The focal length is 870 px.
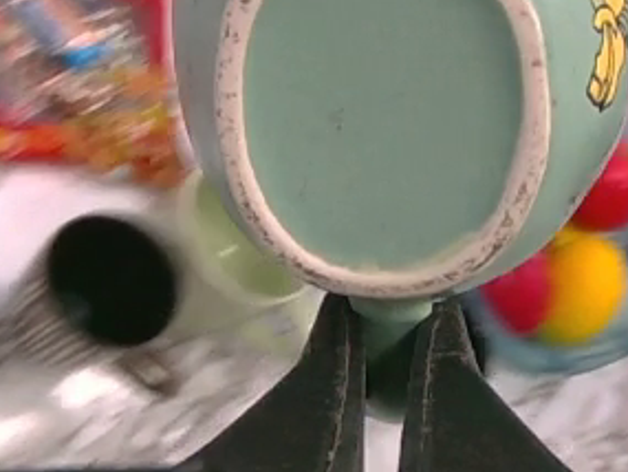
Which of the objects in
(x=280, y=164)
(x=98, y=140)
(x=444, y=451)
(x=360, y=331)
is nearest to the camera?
(x=444, y=451)

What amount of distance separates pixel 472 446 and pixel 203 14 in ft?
0.192

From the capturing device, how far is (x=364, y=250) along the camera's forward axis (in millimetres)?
106

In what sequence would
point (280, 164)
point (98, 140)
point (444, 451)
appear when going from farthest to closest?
point (98, 140)
point (280, 164)
point (444, 451)

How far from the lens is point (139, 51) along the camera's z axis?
0.528 meters

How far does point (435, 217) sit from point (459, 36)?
22 millimetres

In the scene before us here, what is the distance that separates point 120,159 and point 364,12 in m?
0.432

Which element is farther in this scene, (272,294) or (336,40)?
(272,294)

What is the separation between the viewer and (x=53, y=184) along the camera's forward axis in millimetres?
508

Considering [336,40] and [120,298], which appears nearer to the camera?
[336,40]

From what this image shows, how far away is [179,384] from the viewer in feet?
1.679

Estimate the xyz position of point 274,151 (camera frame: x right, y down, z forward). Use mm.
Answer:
(-4, -10, 103)

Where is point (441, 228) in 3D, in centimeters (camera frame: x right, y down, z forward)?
(1.6, -0.1, 10.3)

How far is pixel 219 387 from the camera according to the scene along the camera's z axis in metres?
0.525

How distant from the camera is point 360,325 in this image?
12.6 centimetres

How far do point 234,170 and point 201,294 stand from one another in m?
0.366

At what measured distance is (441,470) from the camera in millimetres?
77

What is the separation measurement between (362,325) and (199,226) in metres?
0.331

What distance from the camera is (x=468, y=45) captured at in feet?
0.310

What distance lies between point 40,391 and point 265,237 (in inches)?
15.35

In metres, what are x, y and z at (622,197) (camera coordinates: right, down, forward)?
(0.244, -0.030, 0.659)

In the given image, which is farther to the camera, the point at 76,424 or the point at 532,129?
the point at 76,424

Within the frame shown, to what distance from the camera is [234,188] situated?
106mm
